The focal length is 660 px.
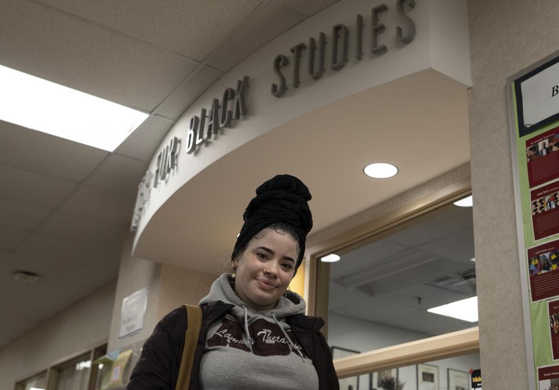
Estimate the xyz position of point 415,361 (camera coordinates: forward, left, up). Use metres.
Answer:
(3.22, -0.66, -0.81)

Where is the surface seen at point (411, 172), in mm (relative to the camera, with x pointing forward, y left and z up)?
(3205, -640, 107)

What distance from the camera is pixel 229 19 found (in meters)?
3.07

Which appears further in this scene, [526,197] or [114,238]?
[114,238]

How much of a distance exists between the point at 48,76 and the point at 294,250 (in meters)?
2.44

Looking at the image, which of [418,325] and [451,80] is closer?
[451,80]

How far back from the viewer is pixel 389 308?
11.3 ft

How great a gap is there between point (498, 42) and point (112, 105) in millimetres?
2327

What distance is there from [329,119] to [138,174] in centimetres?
224

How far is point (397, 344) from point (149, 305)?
6.67 ft

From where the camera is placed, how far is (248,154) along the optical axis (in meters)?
3.10

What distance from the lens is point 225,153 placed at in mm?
3148

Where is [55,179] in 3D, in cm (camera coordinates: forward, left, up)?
(469, 158, 11)

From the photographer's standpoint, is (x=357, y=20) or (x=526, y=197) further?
(x=357, y=20)

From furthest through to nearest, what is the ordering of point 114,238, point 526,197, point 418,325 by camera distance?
1. point 114,238
2. point 418,325
3. point 526,197

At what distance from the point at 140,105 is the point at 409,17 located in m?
1.89

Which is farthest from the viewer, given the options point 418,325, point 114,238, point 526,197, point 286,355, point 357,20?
point 114,238

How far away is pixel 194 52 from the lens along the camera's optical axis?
3.33 m

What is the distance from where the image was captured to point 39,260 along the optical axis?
638cm

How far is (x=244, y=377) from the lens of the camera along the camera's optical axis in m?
1.43

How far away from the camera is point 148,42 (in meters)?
3.27

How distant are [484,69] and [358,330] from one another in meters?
1.69

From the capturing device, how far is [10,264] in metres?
6.53
